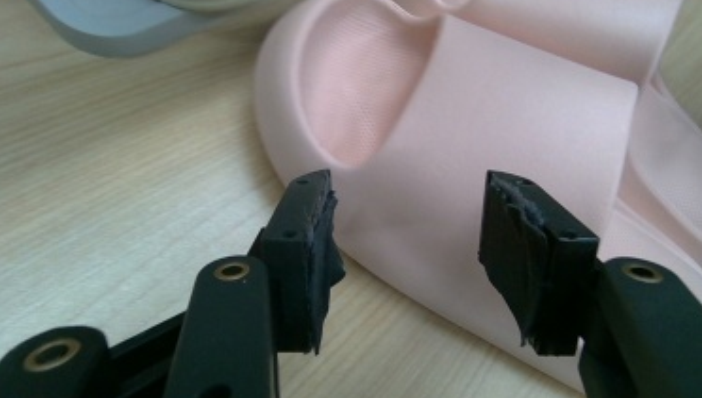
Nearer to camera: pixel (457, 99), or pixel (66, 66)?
Pixel (457, 99).
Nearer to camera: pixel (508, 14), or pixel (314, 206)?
Pixel (314, 206).
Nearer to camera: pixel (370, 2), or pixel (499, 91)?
Pixel (499, 91).
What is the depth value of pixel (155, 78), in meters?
0.173 m.
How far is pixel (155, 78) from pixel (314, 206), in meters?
0.123 m.
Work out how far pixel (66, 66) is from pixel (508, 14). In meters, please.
0.185 m.
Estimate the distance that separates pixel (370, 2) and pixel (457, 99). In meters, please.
0.065 m.
